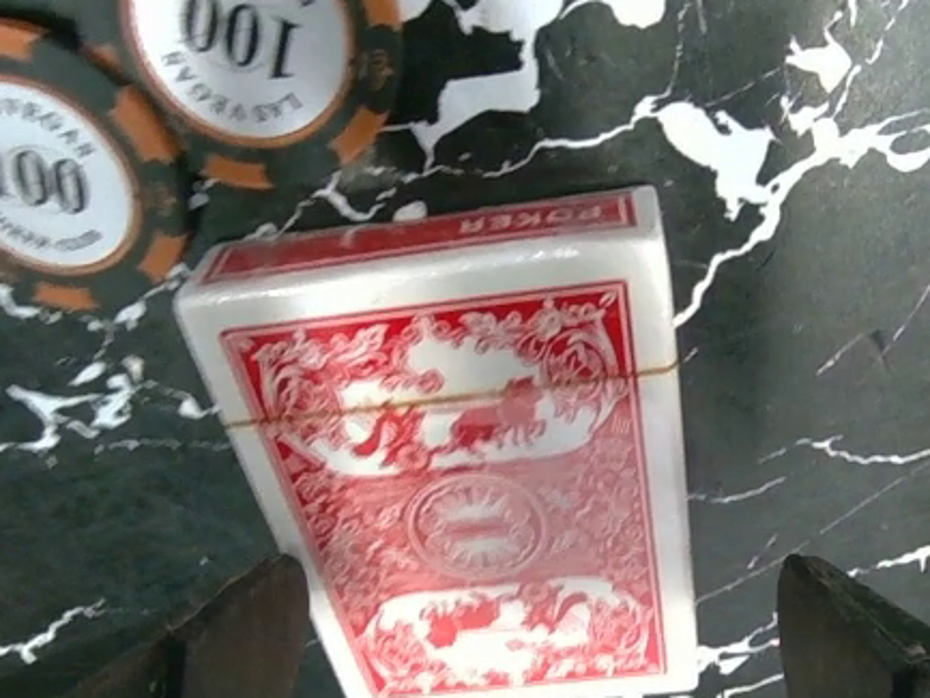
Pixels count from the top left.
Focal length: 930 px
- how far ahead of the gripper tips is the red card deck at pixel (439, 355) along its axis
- approximately 0.4 in
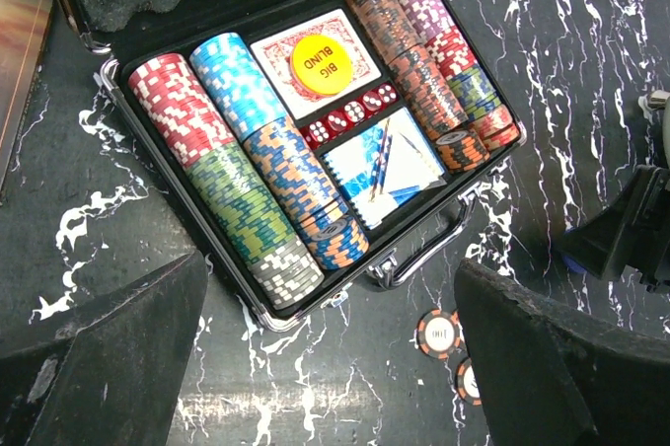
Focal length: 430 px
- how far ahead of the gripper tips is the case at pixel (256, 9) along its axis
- approximately 9.0 in
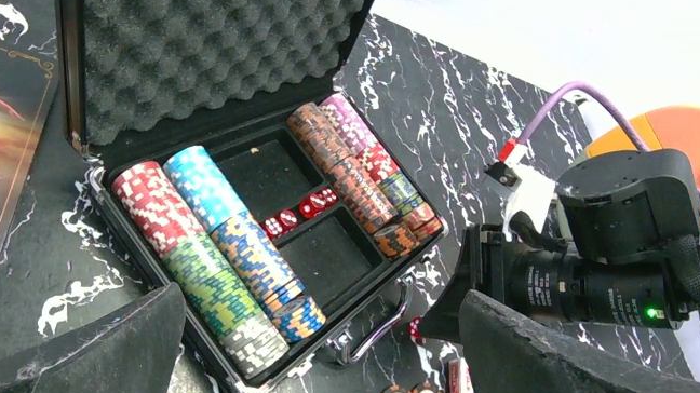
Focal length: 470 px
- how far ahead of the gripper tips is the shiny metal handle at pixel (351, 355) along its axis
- approximately 4.0 in
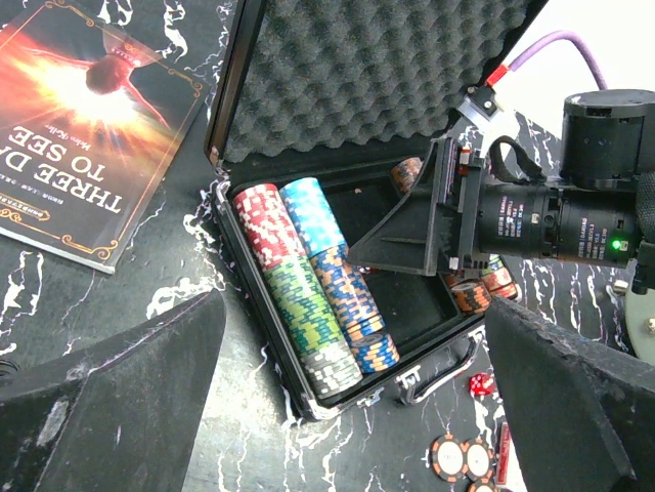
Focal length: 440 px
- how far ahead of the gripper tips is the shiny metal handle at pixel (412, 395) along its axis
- approximately 2.9 in
